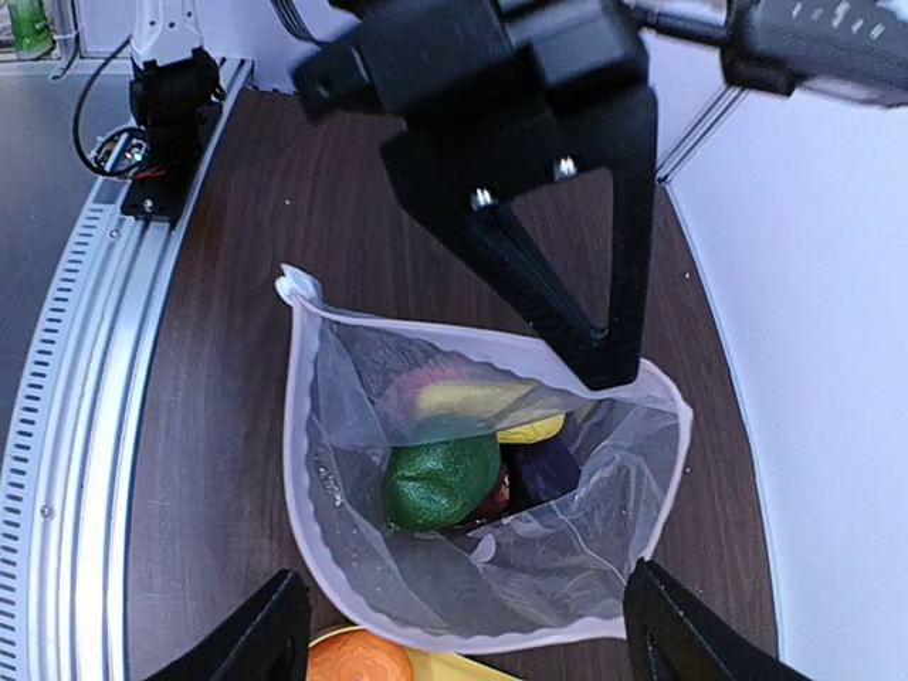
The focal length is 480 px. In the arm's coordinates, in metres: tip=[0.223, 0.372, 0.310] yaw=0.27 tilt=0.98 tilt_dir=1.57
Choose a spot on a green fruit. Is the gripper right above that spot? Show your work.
Green fruit: pixel (436, 481)
Going straight down, the gripper lands at: (332, 585)
Gap right in the picture ≈ 0.045 m
Gap up in the picture ≈ 0.063 m
Picture right, in the arm's axes = (cos(yaw), sin(yaw)) = (cos(0.27), sin(0.27)) = (0.964, 0.267)
Picture up, in the arm's axes = (-sin(yaw), cos(yaw)) = (-0.267, 0.964)
Move = gap right × picture right + gap up × picture up = 0.045 × (0.964, 0.267) + 0.063 × (-0.267, 0.964) = (0.027, 0.073) m
Target = tip + move = (0.223, 0.372) + (0.027, 0.073) = (0.250, 0.445) m
Length of the move = √(0.027² + 0.073²) = 0.078 m
Lined up (within 0.02 m)? 0.078 ≥ 0.02, so no
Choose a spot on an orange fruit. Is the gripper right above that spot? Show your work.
Orange fruit: pixel (355, 656)
Going straight down, the gripper lands at: (332, 585)
Gap right in the picture ≈ 0.011 m
Gap up in the picture ≈ -0.050 m
Picture right, in the arm's axes = (cos(yaw), sin(yaw)) = (cos(0.27), sin(0.27)) = (0.964, 0.267)
Picture up, in the arm's axes = (-sin(yaw), cos(yaw)) = (-0.267, 0.964)
Move = gap right × picture right + gap up × picture up = 0.011 × (0.964, 0.267) + (-0.050) × (-0.267, 0.964) = (0.024, -0.045) m
Target = tip + move = (0.223, 0.372) + (0.024, -0.045) = (0.247, 0.327) m
Length of the move = √(0.024² + (-0.045)²) = 0.051 m
Lined up (within 0.02 m)? 0.051 ≥ 0.02, so no
